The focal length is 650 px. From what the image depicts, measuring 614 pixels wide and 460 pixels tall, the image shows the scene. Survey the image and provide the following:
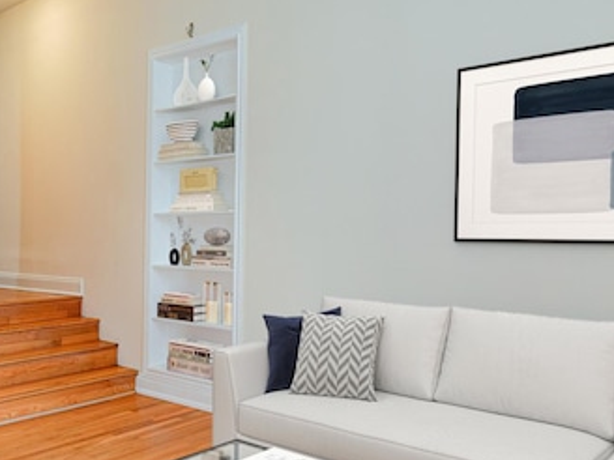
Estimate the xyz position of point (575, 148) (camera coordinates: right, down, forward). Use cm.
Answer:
(117, -35, 278)

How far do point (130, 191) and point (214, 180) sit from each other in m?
0.81

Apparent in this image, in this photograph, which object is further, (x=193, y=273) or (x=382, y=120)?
(x=193, y=273)

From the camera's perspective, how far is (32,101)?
5.75 metres

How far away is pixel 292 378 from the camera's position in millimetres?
3040

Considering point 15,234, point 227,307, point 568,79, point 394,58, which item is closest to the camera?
point 568,79

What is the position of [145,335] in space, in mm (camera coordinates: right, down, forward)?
(-1148, 752, 4671)

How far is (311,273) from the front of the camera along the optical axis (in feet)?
12.3

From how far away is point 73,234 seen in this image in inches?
209

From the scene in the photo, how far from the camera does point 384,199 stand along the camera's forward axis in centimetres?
342

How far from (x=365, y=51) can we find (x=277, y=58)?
0.64 m

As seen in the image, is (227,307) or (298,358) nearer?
(298,358)

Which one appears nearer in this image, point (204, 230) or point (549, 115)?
point (549, 115)

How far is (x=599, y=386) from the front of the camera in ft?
7.87

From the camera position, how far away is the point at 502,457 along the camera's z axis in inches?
84.1

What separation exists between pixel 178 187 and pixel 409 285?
6.77 feet

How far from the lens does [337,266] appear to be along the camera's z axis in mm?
3627

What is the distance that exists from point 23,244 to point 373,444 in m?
4.49

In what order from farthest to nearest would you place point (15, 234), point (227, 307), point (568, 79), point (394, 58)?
1. point (15, 234)
2. point (227, 307)
3. point (394, 58)
4. point (568, 79)

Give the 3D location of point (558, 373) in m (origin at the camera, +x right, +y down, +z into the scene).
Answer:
(0.98, 0.56, 2.48)

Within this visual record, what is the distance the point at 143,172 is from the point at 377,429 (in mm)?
2911

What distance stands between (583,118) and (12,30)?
17.0 ft

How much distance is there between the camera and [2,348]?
4477 millimetres
